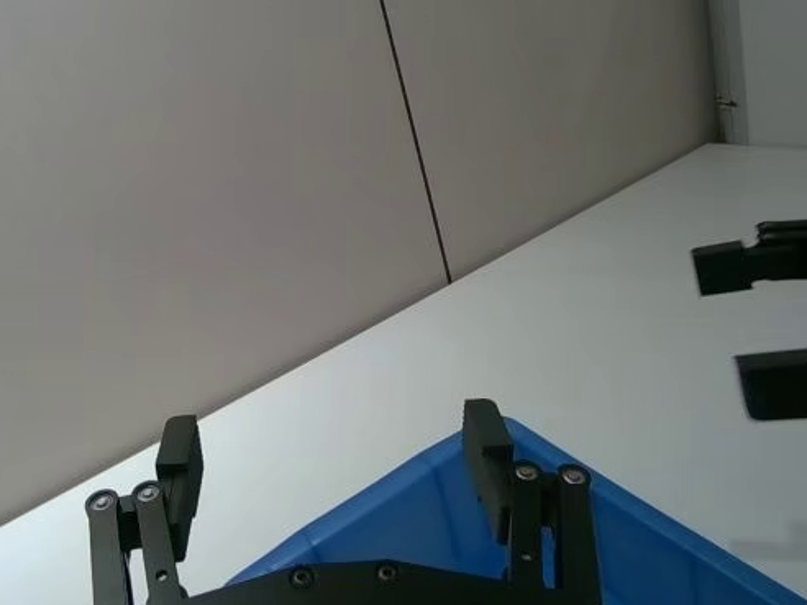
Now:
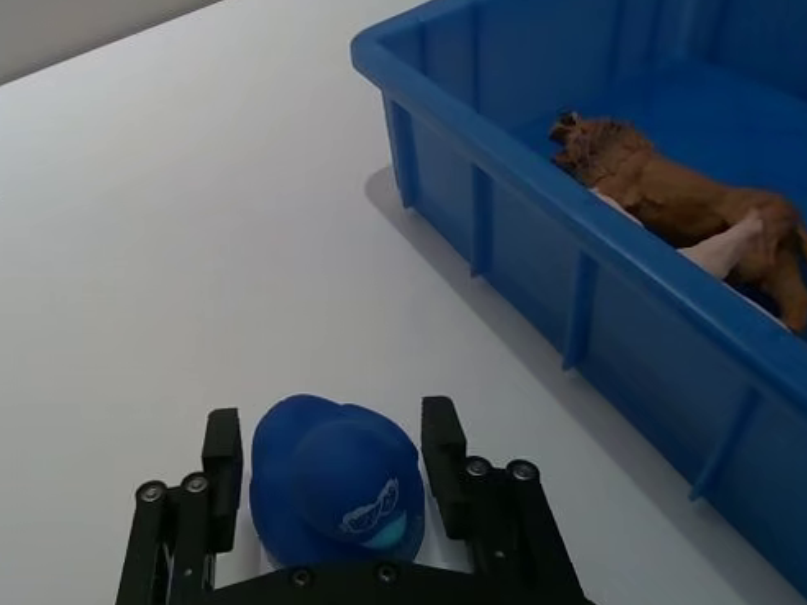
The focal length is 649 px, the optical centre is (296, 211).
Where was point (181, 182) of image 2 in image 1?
out of view
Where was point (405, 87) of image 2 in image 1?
out of view
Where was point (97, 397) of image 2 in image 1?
out of view
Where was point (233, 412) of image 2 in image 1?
out of view
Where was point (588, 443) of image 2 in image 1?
out of view
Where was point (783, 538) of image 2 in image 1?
out of view
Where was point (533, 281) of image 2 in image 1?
out of view
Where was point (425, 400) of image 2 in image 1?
out of view
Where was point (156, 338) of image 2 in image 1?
out of view
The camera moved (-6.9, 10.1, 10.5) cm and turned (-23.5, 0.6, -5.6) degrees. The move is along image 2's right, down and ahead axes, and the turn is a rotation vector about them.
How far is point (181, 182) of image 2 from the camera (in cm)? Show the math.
Same point in image 1: out of view, so can't triangulate
Estimated depth ≈ 29.7 cm
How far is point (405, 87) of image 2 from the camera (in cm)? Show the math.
Same point in image 1: out of view, so can't triangulate
Estimated depth ≈ 19.0 cm
